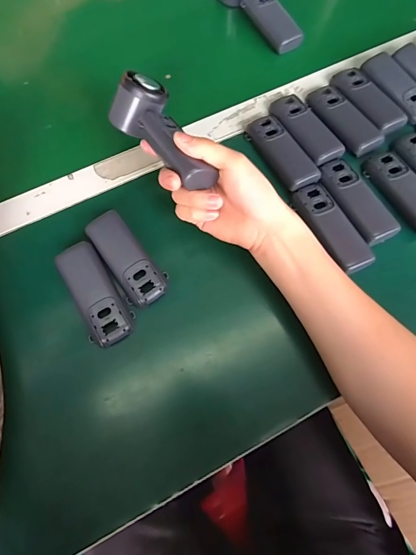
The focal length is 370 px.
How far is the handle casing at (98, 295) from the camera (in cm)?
37.5
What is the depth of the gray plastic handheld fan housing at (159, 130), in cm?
38.1
